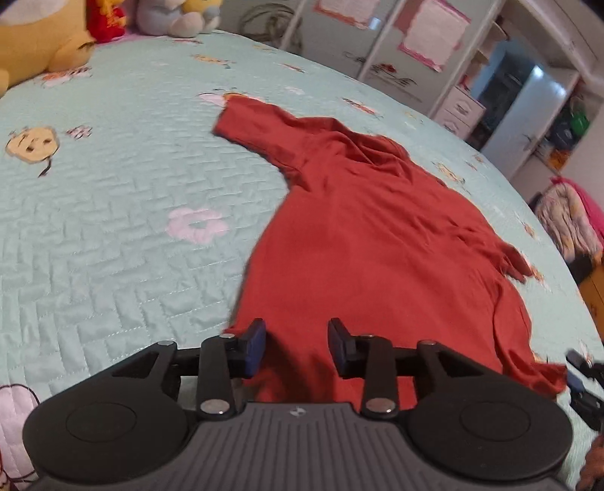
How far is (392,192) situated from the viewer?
412 mm

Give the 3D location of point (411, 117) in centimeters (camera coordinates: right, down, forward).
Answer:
(50.1, -61.0, 105.2)

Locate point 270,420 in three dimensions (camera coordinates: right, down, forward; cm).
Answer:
(-0.6, 3.9, 5.9)

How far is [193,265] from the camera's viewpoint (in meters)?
0.197

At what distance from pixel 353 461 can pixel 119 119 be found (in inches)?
15.97

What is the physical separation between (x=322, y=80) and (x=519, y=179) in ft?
8.287

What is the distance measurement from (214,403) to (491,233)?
58.0 centimetres

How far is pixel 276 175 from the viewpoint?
32.0 centimetres

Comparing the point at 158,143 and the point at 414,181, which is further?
the point at 414,181

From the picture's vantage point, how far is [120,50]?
1.635 feet

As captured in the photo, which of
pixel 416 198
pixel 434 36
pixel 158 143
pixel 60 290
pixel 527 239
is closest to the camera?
pixel 60 290

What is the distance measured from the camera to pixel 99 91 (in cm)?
31.6

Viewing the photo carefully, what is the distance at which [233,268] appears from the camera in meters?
0.210

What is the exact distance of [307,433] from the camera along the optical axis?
0.183 feet

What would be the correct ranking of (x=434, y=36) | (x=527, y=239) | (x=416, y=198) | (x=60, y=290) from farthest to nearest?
1. (x=434, y=36)
2. (x=527, y=239)
3. (x=416, y=198)
4. (x=60, y=290)

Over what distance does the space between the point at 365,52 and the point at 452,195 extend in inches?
77.55

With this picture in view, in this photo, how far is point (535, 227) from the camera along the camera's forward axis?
2.864ft

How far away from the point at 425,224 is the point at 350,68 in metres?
2.122

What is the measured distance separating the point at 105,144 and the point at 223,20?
2.283 metres

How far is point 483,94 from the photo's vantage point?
2.581 meters

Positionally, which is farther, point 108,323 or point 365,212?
point 365,212

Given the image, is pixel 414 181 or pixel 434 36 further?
pixel 434 36

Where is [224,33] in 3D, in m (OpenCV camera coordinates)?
(-0.370, -1.134, 1.061)
